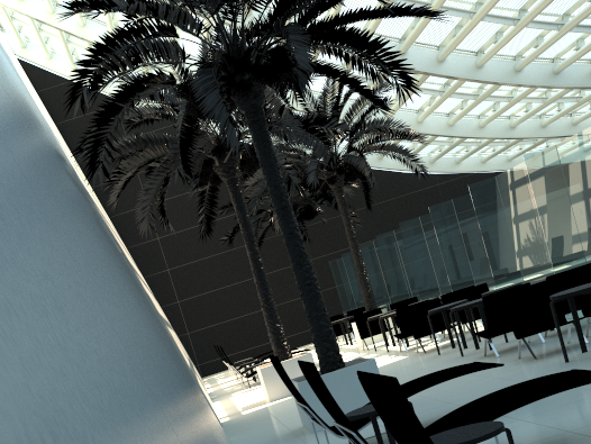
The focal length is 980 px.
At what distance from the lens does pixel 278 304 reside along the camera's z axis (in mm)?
37215

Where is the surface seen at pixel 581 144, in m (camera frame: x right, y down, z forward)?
(3.97, -1.01, 14.64)

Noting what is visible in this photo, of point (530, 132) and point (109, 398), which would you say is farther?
point (530, 132)

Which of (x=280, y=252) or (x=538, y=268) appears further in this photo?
(x=280, y=252)

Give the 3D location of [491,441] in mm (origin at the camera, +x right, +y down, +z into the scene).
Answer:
(1633, 1788, 8066)

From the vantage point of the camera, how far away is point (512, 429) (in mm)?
8292

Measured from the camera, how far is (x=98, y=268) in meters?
4.41

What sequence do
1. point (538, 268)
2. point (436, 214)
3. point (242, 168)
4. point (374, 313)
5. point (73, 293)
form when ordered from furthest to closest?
point (374, 313) → point (436, 214) → point (242, 168) → point (538, 268) → point (73, 293)

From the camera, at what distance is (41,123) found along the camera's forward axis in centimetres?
1098

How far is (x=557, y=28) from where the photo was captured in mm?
22903

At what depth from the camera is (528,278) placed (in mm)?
17867

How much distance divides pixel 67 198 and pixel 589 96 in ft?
81.3

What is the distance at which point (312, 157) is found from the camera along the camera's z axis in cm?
2706

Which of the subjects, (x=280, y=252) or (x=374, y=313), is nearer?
(x=374, y=313)

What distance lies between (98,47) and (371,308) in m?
14.9

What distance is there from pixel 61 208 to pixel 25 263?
255 centimetres

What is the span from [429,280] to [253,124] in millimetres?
11903

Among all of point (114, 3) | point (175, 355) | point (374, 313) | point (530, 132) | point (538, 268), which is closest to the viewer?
point (175, 355)

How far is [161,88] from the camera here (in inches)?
517

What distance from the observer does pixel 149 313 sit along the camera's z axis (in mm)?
10146

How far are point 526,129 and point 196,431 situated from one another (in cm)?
2864

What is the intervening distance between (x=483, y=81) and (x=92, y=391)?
24.9 m

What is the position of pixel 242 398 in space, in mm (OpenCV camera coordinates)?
(-1118, 3696, 20721)
